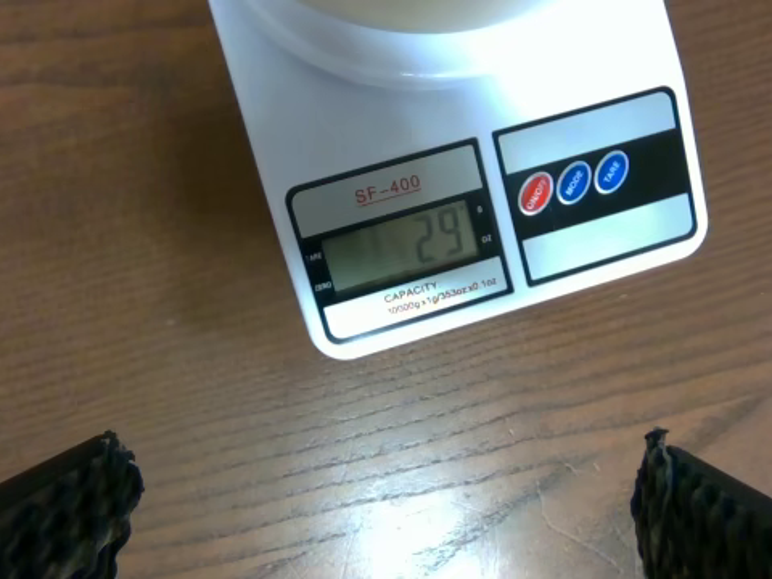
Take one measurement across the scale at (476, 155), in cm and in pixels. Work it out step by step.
Actual span ≈ 14.8 cm
Edge pixels: (264, 184), (681, 68)
Span in pixels = √((681 − 264)² + (184 − 68)²) = 433 px
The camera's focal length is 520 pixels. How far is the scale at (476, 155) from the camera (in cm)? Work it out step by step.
Depth = focal length × actual span ÷ span in pixels = 520 × 14.8 ÷ 433 = 17.8 cm
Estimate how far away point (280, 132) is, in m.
0.168
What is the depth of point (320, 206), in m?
0.172
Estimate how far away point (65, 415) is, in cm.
18.5
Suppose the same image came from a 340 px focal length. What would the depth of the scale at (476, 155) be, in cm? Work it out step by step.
Depth = focal length × actual span ÷ span in pixels = 340 × 14.8 ÷ 433 = 11.6 cm
